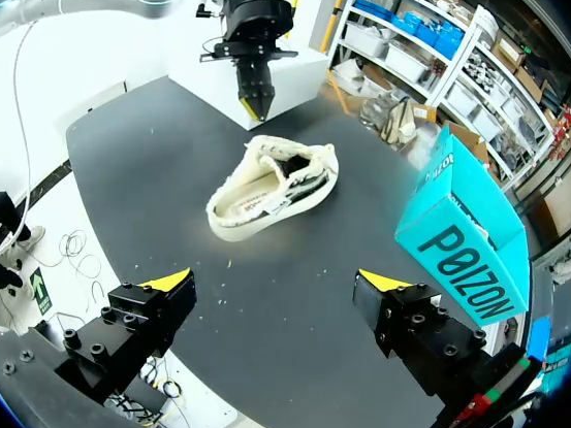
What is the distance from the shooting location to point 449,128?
48.95 inches

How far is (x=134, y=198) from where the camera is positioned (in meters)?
0.314

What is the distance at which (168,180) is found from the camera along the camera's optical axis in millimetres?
348

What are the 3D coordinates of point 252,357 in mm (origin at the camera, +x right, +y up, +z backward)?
(-42, -197, -249)

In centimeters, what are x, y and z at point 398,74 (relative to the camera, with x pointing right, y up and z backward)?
(111.0, 131.3, -157.7)

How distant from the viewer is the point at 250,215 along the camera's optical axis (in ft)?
0.973

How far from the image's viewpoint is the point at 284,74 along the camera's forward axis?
401mm

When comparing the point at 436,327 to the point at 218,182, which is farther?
the point at 218,182

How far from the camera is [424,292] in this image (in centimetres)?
6.9

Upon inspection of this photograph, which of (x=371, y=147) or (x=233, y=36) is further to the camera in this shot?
(x=371, y=147)

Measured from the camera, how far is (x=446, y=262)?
33.1 centimetres

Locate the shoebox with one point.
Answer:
[463, 236]

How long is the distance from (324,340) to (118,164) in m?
0.489

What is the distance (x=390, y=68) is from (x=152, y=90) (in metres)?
2.083

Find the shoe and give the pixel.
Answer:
[271, 187]

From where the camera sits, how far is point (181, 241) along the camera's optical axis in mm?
305

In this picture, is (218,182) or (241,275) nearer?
(241,275)

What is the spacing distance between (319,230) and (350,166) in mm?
192

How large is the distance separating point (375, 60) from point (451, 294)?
217.0 centimetres
